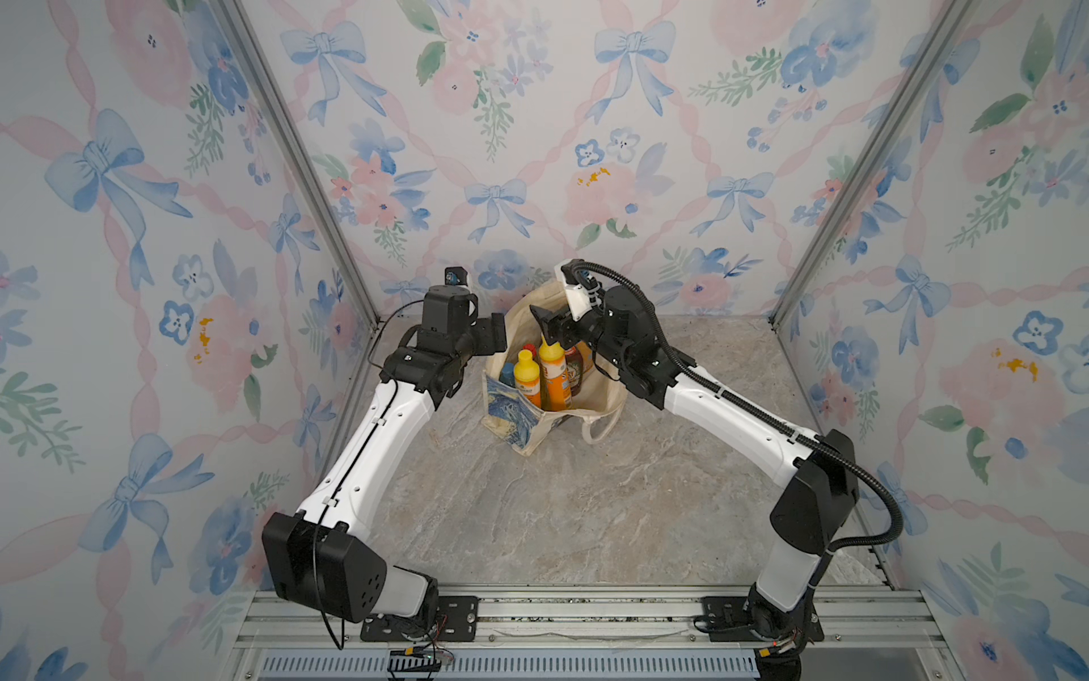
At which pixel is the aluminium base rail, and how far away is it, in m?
(526, 633), 0.748 m
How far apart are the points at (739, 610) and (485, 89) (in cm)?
108.5
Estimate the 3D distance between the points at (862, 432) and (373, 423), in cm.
100.5
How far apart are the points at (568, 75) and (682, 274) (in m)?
0.571
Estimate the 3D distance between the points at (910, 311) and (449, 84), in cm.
99.0
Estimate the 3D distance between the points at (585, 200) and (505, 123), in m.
0.240
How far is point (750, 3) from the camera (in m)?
0.722
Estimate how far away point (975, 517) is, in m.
0.680
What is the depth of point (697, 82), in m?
0.815
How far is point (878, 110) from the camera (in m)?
0.841
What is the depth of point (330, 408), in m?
1.057
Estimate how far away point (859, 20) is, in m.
0.738
